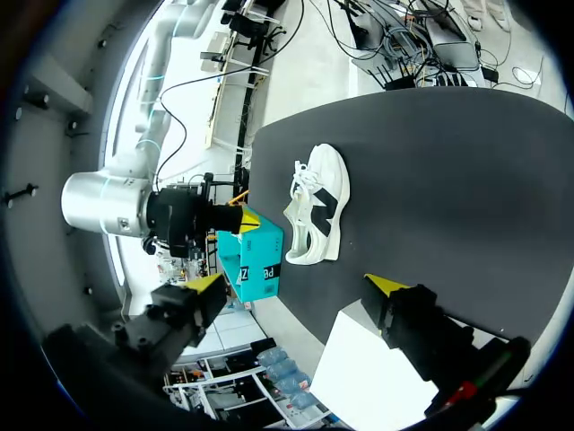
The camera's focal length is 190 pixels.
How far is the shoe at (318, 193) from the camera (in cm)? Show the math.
Actual size ≈ 28.0 cm
Edge pixels: (305, 264), (327, 145)
Size in pixels = √((327 − 305)² + (264 − 145)²) = 121 px
Distance = focal length × actual size / size in pixels = 190 × 28.0 / 121 = 44.0 cm
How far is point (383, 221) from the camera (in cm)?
34.6
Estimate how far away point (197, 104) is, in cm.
264.0
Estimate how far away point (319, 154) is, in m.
0.42
